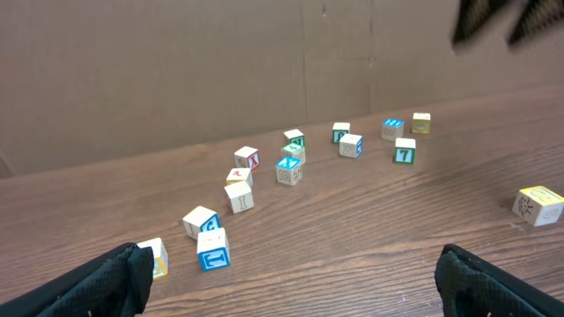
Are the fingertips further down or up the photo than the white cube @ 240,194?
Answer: Down.
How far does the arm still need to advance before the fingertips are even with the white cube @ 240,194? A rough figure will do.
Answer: Approx. 25 centimeters.
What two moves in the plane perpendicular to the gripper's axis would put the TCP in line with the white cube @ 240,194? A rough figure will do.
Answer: Left: 6 centimeters, then down: 14 centimeters.
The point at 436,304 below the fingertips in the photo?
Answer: Yes.
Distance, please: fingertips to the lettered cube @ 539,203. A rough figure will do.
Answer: Approx. 35 centimeters.
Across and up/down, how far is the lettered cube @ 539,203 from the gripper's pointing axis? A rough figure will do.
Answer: Right: 28 centimeters, then down: 11 centimeters.
